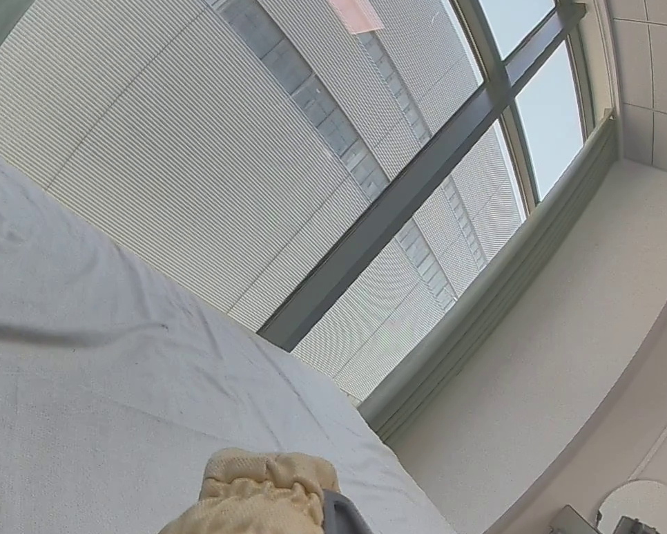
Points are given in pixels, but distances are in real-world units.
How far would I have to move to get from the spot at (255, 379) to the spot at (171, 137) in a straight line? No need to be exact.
~775 mm
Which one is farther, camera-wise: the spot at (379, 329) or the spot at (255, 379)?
The spot at (379, 329).
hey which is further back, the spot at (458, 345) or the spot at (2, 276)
The spot at (458, 345) is deeper.
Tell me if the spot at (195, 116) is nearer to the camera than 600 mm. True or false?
false
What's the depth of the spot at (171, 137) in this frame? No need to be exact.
Roughly 1020 mm.
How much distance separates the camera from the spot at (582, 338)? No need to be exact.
Somewhere near 1805 mm.
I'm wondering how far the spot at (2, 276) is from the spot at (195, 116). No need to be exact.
Approximately 838 mm.
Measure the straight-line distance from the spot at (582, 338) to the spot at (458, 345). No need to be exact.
That's roughly 739 mm.
